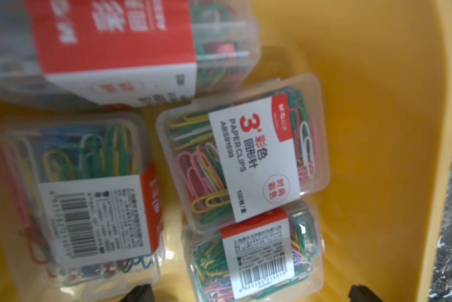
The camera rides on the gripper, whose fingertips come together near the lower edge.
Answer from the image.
How should I move, left or right, to get my gripper in line with the storage box at pixel [415, 151]?
(A) right (B) left
(A)
How much up or down, in gripper terms, separates the jaws' aim from the storage box at pixel [415, 151]?
(A) 60mm up (B) 60mm down
(A)
Measured only along the gripper's pointing direction, how far away from the fingertips is the storage box at pixel [415, 151] (mm)?
6mm
